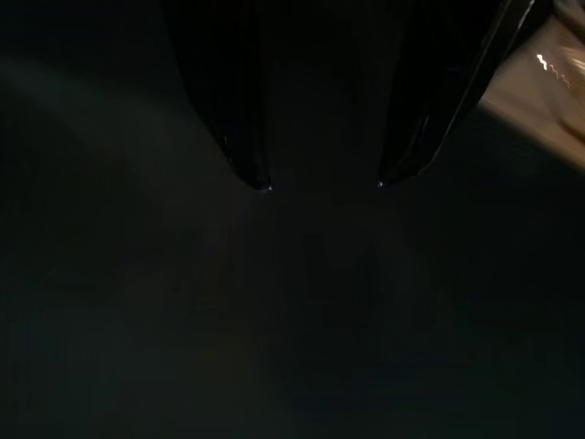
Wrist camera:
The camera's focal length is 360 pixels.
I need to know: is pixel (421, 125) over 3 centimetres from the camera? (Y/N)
Y.
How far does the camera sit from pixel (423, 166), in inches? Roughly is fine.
4 inches.
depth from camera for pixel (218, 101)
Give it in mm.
71 millimetres.
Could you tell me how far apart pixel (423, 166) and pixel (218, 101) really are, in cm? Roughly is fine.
5 centimetres.
